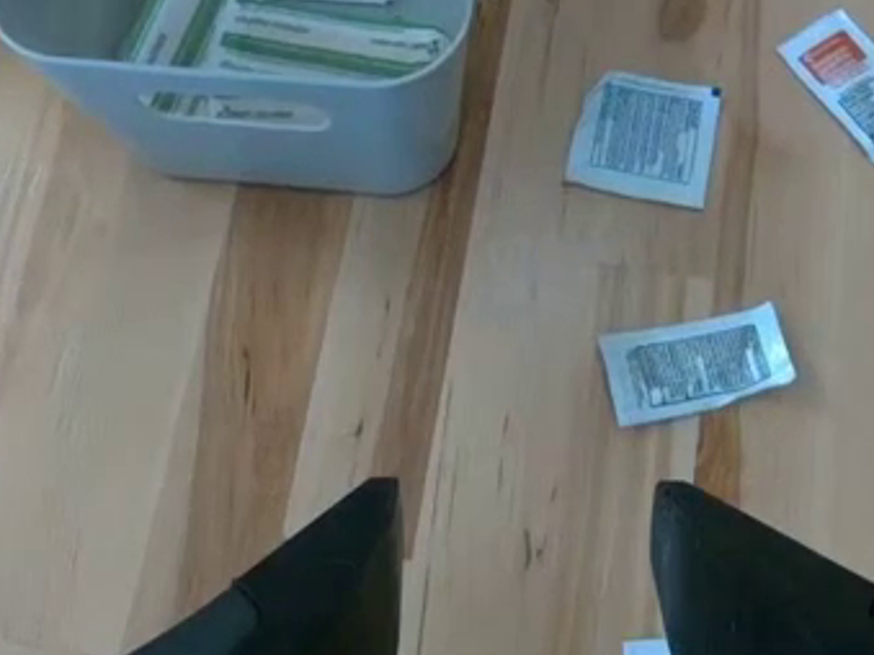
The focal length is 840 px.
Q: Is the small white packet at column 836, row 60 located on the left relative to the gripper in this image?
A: no
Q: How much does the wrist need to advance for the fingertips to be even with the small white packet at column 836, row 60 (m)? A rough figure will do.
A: 0.24 metres
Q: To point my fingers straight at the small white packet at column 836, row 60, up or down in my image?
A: up
